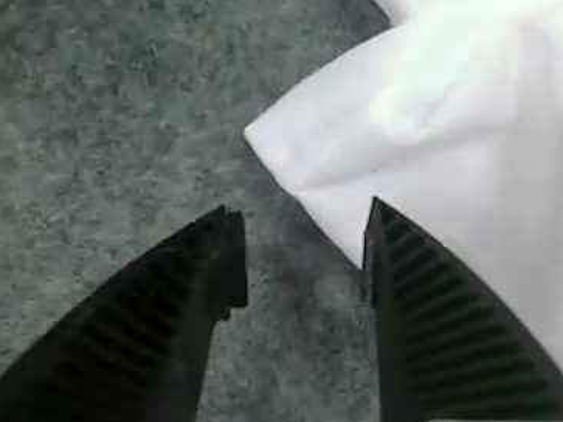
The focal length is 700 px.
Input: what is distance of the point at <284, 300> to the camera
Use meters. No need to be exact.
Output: Roughly 0.17 m
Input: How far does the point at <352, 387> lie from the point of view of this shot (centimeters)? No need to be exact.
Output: Roughly 18 cm
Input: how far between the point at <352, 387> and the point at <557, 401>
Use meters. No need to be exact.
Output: Roughly 0.10 m
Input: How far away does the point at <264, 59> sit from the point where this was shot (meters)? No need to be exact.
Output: Roughly 0.14 m
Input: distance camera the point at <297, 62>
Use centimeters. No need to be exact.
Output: Roughly 15 cm
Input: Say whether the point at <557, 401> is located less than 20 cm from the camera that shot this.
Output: Yep
